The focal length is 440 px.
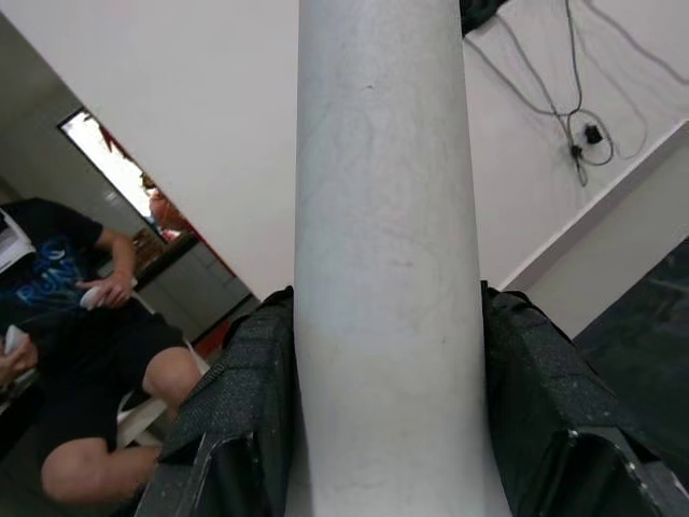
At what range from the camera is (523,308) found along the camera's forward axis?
3.24 inches

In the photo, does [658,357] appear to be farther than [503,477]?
Yes

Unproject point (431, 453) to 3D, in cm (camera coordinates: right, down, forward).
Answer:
(1.5, 3.3, 7.3)

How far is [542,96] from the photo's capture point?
0.978m

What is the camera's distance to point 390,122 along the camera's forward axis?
7.7 centimetres

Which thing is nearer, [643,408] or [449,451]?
[449,451]

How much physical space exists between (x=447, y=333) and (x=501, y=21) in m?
1.063

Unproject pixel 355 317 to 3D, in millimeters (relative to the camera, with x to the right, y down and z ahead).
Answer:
(2, 11, 74)

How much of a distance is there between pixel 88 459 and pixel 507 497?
4.325 ft

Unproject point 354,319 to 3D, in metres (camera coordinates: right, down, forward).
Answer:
(0.002, 0.011, 0.074)

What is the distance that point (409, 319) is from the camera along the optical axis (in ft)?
0.241

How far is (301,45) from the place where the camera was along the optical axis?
90 mm

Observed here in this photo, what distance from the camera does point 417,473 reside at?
7.2 cm

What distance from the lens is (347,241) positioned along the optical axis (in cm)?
7.6

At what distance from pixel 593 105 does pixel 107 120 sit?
113.0cm

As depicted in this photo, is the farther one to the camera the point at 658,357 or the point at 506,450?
the point at 658,357

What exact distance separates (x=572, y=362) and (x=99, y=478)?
132.9 cm

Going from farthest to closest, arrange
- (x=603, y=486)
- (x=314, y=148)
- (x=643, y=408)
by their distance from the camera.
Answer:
(x=643, y=408) > (x=314, y=148) > (x=603, y=486)

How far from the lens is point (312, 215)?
0.080 m

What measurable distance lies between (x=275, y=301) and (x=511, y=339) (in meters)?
0.047

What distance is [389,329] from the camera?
0.073 metres

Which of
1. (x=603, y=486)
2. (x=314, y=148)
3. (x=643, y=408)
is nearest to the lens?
(x=603, y=486)

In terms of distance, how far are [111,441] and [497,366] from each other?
4.589ft
